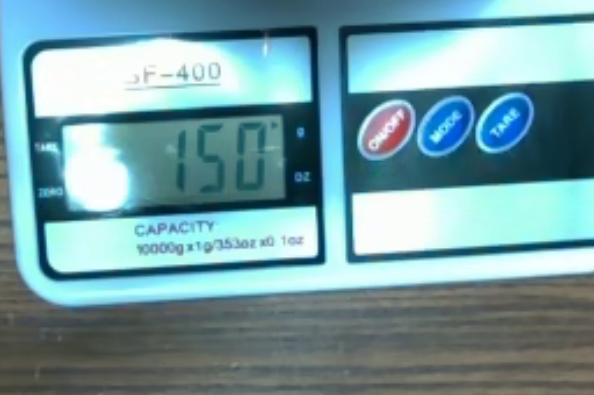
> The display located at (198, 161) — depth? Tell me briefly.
Depth: 17.9 centimetres.
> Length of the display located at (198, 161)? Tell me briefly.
5.1 centimetres, roughly.
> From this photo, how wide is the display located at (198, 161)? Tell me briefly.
Around 2.0 centimetres across.
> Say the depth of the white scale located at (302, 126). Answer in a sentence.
The depth is 17.8 centimetres.
